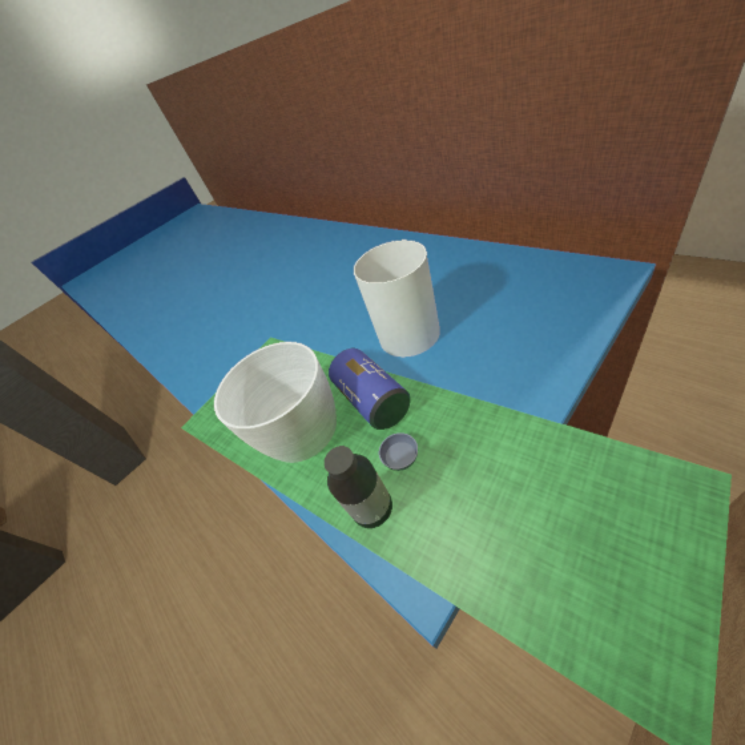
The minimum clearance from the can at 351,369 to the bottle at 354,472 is 0.068m.
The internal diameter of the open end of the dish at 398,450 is 0.047m.
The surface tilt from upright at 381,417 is 1 deg.
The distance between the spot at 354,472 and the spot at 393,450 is 0.125m.
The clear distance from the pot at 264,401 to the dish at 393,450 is 0.076m.
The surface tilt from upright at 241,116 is 0 deg.
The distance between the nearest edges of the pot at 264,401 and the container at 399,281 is 0.113m.
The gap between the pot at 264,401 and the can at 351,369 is 0.011m.
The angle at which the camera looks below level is 45 deg.
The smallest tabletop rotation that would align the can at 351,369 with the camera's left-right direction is 56 deg.
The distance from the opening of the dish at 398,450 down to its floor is 0.013m.
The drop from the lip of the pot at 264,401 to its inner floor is 0.107m.
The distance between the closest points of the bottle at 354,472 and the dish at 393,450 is 0.021m.
